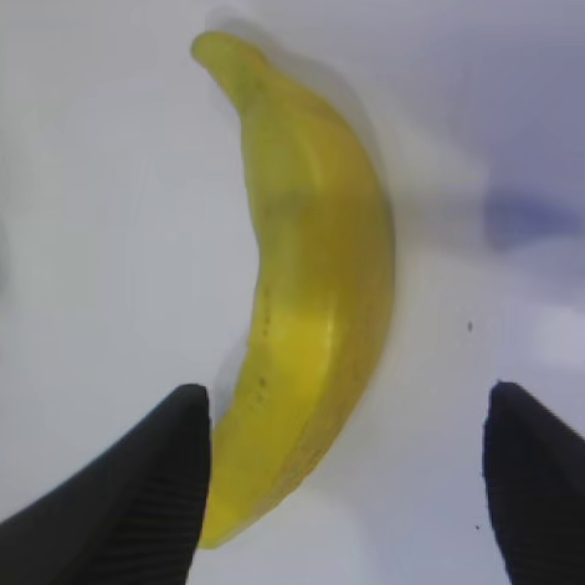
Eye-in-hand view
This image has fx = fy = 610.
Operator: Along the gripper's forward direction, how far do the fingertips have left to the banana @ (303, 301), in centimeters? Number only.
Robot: 4.3
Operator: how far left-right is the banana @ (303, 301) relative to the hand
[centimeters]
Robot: left 1.1
